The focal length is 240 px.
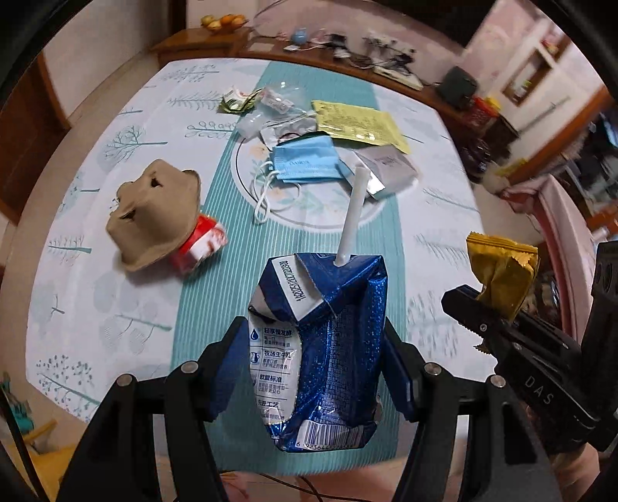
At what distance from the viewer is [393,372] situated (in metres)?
0.083

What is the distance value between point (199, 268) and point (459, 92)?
1.864 metres

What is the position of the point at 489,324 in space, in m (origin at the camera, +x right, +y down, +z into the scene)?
(0.106, 0.037, 0.105)

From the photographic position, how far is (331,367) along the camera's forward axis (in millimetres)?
94

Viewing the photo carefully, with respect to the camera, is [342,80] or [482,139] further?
[482,139]

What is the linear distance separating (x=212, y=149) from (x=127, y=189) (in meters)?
0.131

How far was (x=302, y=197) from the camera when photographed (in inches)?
10.23

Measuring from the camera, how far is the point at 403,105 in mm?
401

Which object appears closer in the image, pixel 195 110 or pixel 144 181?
pixel 144 181

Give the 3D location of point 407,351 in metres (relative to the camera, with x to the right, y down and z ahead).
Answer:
(0.040, 0.036, 0.084)

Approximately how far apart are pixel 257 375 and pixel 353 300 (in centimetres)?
5.4

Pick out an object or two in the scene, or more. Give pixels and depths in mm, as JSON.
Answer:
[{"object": "yellow leaflet", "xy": [359, 124], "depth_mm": 308}, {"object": "red wrapper", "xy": [201, 247], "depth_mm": 179}, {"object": "blue face mask", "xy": [305, 162], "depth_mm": 259}, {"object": "round table", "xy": [116, 309], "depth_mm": 176}, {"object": "crumpled blue milk carton", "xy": [321, 348], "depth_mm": 96}, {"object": "silver box", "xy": [386, 170], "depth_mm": 268}]

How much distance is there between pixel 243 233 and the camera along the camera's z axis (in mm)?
231

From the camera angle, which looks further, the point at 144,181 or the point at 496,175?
the point at 496,175

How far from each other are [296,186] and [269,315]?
0.637 feet

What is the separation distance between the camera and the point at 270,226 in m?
0.238

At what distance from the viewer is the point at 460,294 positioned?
0.136 meters

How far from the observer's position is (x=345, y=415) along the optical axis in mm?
87
